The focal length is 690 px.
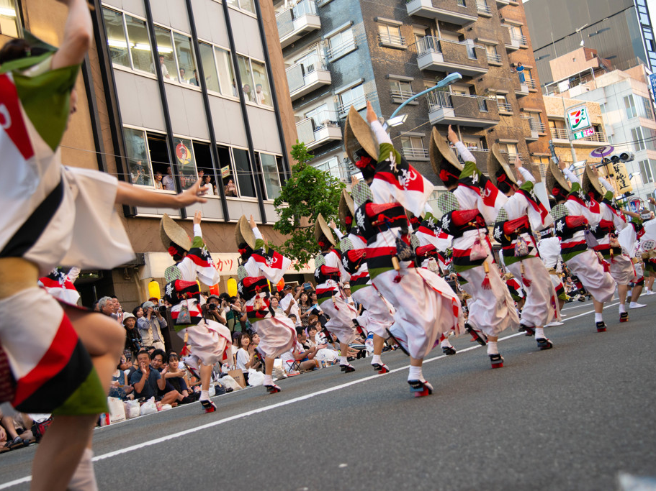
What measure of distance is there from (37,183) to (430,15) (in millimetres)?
41775

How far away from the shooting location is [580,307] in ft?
58.3

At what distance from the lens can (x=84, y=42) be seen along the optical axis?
2.65 metres

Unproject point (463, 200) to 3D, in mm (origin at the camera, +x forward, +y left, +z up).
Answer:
(7974, -1547, 510)

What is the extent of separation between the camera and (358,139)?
6.47 m

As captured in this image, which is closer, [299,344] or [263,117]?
[299,344]

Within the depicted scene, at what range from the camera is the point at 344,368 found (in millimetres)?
10781

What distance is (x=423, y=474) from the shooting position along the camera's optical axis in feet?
10.3

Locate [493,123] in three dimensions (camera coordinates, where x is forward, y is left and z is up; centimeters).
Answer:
(4325, -1026, 759)

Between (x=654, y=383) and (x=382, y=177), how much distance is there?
2854 millimetres

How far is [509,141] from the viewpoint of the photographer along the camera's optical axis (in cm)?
4666

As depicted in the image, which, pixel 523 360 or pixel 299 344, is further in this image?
pixel 299 344

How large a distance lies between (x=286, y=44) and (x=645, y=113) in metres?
44.7

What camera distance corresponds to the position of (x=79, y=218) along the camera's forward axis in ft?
9.55

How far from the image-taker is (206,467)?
430 centimetres

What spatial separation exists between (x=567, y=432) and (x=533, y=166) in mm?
47958

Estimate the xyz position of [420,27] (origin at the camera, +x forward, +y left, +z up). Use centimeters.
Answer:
(4172, -556, 1307)

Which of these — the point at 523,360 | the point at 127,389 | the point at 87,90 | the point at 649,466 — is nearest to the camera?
the point at 649,466

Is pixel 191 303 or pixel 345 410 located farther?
pixel 191 303

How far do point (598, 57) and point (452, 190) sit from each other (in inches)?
2924

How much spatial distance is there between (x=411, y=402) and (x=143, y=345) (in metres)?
9.50

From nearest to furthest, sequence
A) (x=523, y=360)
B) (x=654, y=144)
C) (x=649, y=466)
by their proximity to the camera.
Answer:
(x=649, y=466)
(x=523, y=360)
(x=654, y=144)

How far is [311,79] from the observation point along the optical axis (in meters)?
38.8
